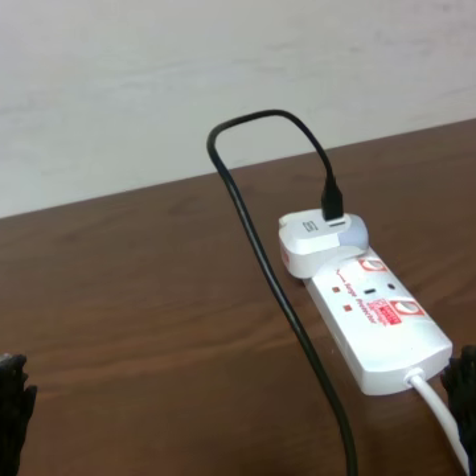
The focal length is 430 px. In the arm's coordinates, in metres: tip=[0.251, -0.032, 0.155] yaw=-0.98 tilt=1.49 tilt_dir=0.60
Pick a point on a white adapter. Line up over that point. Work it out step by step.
White adapter: pixel (317, 238)
Going straight down, the gripper lands: below the picture
Error right in the picture ≈ 0.053 m
Error up in the picture ≈ 0.227 m
Picture right, in the arm's axes = (cos(yaw), sin(yaw)) = (cos(-0.98), sin(-0.98)) = (0.557, -0.830)
Picture up, in the arm's axes = (-sin(yaw), cos(yaw)) = (0.830, 0.557)
Move = error right · picture right + error up · picture up = 0.053 · (0.557, -0.830) + 0.227 · (0.830, 0.557) = (0.218, 0.082) m
Target = tip + move = (0.251, -0.032) + (0.218, 0.082) = (0.469, 0.050) m
Distance to move = √(0.218² + 0.082²) = 0.233 m
Lined up to begin with (within 0.02 m)? 0.233 ≥ 0.02, so no
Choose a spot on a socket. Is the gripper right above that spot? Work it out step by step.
Socket: pixel (370, 311)
Going straight down, the gripper lands: below the picture
Error right in the picture ≈ 0.078 m
Error up in the picture ≈ 0.170 m
Picture right, in the arm's axes = (cos(yaw), sin(yaw)) = (cos(-0.98), sin(-0.98)) = (0.557, -0.830)
Picture up, in the arm's axes = (-sin(yaw), cos(yaw)) = (0.830, 0.557)
Move = error right · picture right + error up · picture up = 0.078 · (0.557, -0.830) + 0.170 · (0.830, 0.557) = (0.185, 0.030) m
Target = tip + move = (0.251, -0.032) + (0.185, 0.030) = (0.436, -0.002) m
Distance to move = √(0.185² + 0.030²) = 0.187 m
Lined up (within 0.02 m)? 0.187 ≥ 0.02, so no
